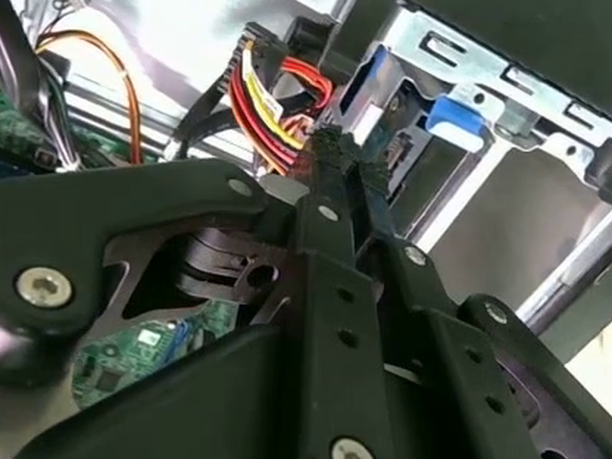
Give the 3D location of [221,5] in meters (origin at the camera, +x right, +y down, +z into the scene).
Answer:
(-0.044, -0.116, 0.298)

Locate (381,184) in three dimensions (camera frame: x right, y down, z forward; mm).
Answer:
(20, -12, 152)

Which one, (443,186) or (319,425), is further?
(443,186)

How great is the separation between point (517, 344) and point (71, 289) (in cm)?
8.1

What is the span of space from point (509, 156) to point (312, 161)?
16.6 cm

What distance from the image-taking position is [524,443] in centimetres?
8.0

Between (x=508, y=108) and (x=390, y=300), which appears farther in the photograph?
(x=508, y=108)

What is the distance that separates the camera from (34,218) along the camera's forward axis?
7.8 cm

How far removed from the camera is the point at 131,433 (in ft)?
0.21

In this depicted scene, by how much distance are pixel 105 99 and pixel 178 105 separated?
0.132 ft

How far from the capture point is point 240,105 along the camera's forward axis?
17.6 cm

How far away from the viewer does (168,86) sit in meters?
0.32

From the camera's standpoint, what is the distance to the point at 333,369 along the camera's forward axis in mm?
75

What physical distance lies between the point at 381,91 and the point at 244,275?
0.313 feet

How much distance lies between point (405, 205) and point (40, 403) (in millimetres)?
142

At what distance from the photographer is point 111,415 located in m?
0.06

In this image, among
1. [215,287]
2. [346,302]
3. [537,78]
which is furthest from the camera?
[537,78]

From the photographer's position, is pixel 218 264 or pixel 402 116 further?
pixel 402 116

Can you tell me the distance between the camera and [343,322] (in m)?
0.09

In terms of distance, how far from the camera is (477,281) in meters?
0.26

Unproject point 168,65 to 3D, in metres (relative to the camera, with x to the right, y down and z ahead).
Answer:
(-0.075, -0.089, 0.314)

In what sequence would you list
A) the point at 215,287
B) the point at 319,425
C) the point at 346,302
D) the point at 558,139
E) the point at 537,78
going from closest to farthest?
the point at 319,425 → the point at 346,302 → the point at 215,287 → the point at 537,78 → the point at 558,139

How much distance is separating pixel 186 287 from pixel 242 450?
4.7 cm
